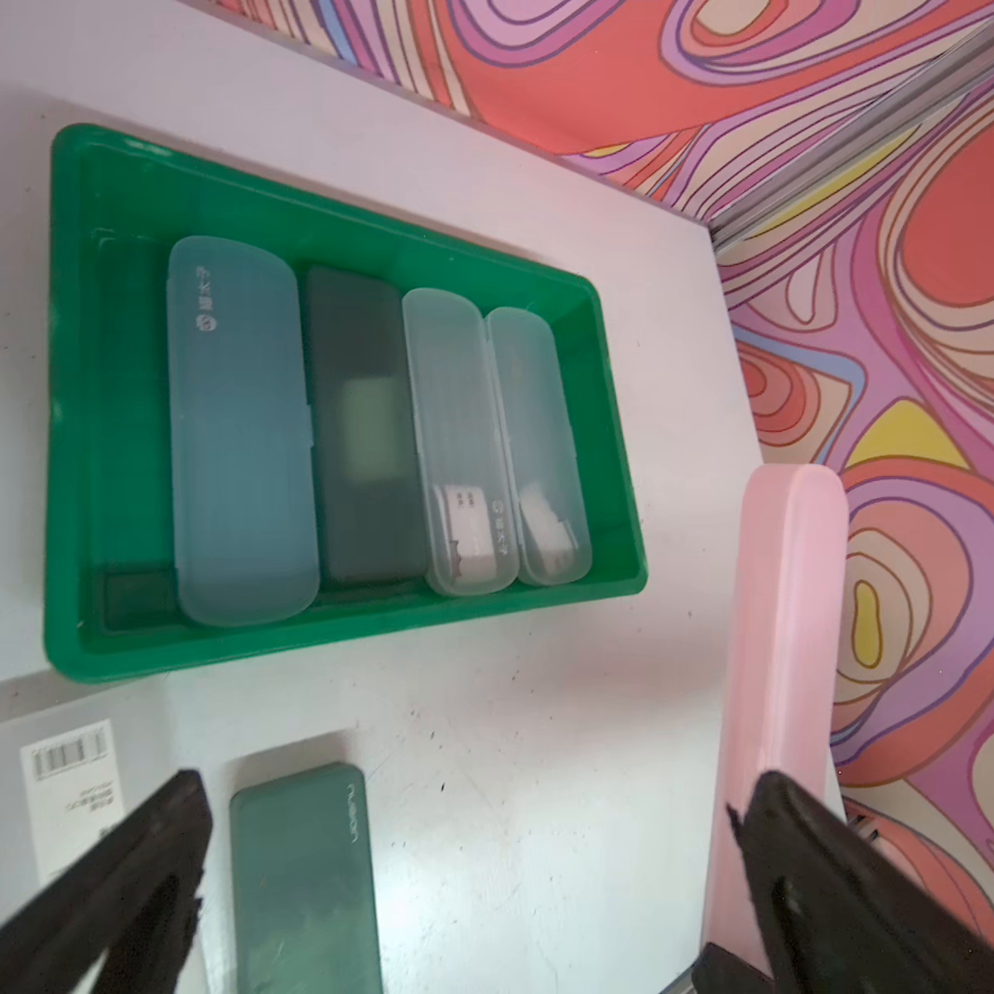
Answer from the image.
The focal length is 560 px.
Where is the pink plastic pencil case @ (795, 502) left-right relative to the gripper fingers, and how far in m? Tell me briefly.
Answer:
Estimate: 0.115 m right.
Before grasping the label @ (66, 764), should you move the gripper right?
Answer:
No
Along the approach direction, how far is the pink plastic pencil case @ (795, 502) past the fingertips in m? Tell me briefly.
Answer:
0.113 m.
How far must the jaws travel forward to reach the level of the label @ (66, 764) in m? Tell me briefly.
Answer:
Close to 0.102 m.
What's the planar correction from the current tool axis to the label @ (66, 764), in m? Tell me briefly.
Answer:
Move 0.176 m left and 0.120 m down.
